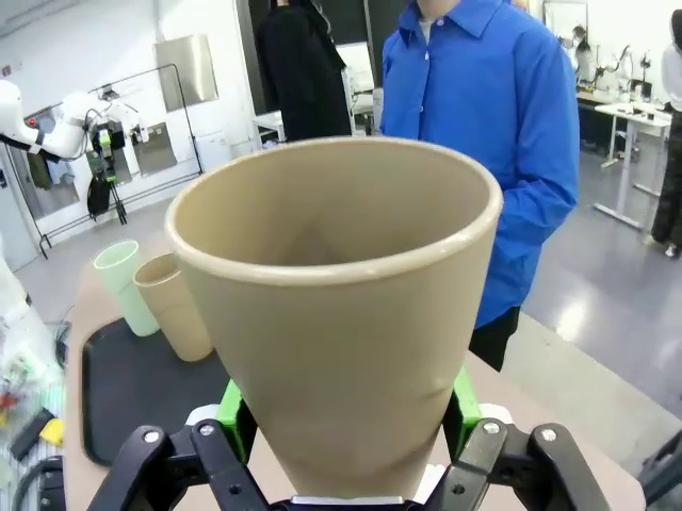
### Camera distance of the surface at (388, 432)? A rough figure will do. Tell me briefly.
0.1 m, roughly.

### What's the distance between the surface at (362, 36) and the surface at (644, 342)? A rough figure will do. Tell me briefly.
Straight line: 4.5 m.

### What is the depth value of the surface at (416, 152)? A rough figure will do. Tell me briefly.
0.1 m, roughly.

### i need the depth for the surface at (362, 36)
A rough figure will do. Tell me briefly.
Somewhere near 4.3 m.

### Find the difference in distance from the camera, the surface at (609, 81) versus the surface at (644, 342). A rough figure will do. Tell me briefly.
2.3 m, approximately.

